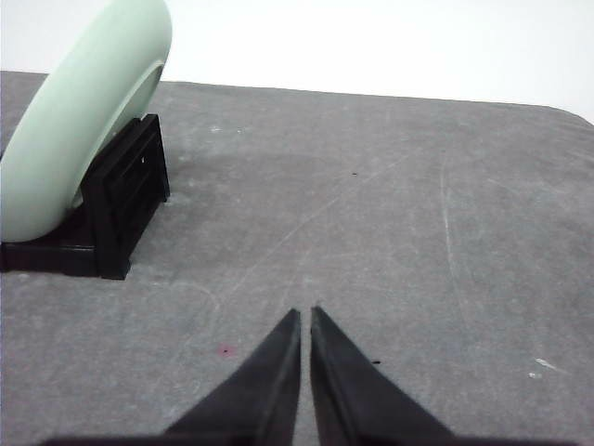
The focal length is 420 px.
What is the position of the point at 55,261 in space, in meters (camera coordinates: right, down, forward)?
(-0.173, 0.027, 0.292)

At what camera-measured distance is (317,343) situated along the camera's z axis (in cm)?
10.1

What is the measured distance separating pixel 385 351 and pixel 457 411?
5.0 cm

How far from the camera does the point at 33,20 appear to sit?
638mm

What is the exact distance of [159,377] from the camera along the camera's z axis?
0.765ft

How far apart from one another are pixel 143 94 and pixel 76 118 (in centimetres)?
8.6

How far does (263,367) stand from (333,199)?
0.32 m

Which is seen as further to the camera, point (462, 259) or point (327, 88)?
point (327, 88)

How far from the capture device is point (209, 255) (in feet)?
1.07

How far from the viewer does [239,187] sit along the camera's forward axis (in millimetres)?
415

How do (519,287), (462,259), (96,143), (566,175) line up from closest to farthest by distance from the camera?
(96,143) < (519,287) < (462,259) < (566,175)

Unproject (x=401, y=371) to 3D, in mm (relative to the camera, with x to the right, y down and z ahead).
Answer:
(56, 87, 246)

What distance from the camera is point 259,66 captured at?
0.67 m

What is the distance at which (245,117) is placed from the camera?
0.57 metres

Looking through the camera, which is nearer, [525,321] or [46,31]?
[525,321]

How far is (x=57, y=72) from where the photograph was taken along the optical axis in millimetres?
203

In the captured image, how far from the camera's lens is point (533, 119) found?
25.17 inches

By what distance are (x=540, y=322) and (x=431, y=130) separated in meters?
0.35

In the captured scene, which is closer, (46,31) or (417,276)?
(417,276)

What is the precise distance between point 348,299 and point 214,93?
47.1cm

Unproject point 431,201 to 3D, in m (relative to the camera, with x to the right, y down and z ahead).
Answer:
(0.125, -0.020, 0.415)

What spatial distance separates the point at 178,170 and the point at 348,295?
23.9cm

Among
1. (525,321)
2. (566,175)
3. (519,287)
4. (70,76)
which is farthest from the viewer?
(566,175)
